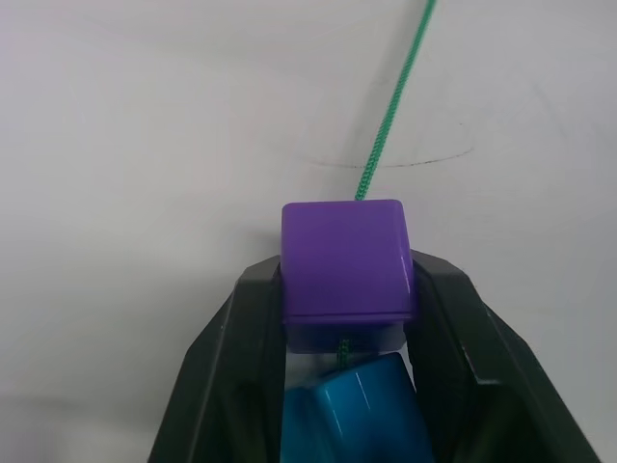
need width of the purple block at (346, 259)
Options: 0.013 m | 0.026 m
-> 0.026 m
